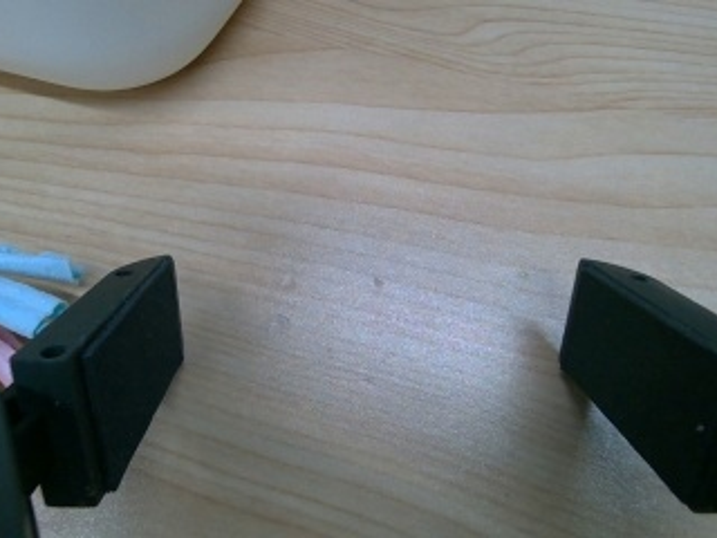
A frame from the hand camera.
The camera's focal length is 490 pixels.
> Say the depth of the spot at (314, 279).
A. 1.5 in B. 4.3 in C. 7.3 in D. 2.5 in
B
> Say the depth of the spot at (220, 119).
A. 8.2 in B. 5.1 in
B
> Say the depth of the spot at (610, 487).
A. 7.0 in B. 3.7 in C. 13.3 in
B
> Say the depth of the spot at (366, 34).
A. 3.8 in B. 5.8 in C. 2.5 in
B
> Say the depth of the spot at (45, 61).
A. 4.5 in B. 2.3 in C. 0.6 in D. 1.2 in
A
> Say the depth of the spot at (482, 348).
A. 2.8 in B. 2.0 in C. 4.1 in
C
